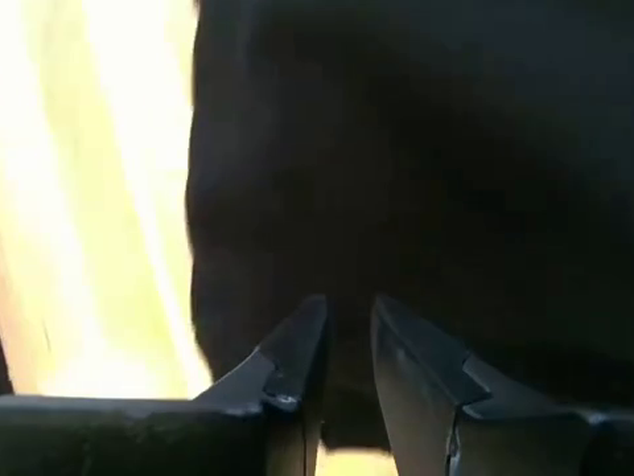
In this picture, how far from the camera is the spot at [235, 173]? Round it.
Roughly 16 cm.
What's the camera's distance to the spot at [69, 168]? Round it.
Roughly 20 cm.
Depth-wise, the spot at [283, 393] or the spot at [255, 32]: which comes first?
The spot at [283, 393].
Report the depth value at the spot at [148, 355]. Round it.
Roughly 19 cm.
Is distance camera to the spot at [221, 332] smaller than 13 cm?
No.
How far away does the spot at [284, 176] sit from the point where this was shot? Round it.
Roughly 15 cm.
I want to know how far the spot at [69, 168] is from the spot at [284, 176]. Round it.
Roughly 12 cm.
